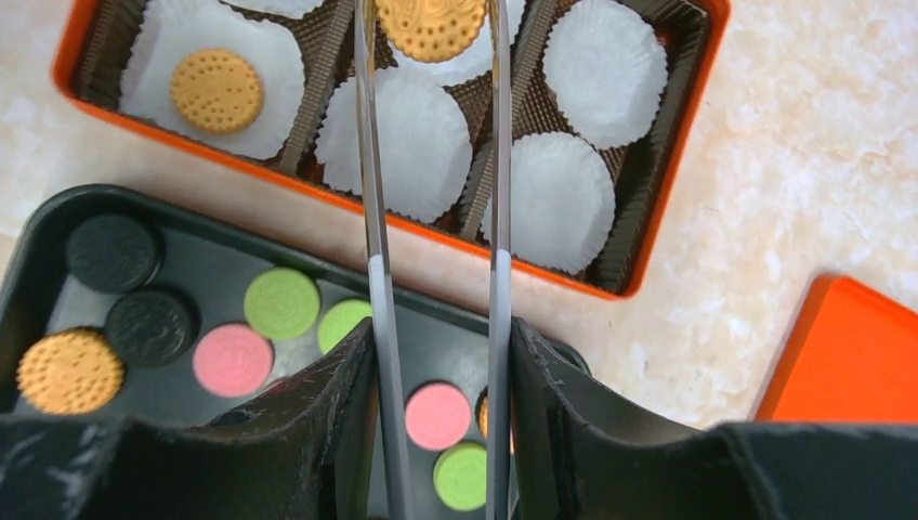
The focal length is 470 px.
**Question:** Is a rightward sweep from the image centre the one that risks meeting the white paper liner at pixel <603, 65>?
**Answer:** Yes.

**Question:** If this photo were flipped horizontally, left to right, would the white paper liner be on the left or right side of the pink cookie at pixel <234, 354>?
**Answer:** Left.

**Question:** Which way, right or left, should you tell someone standing in front of the camera and facing it to turn so the orange box at pixel <71, 49> is straight ahead?
**Answer:** Right.

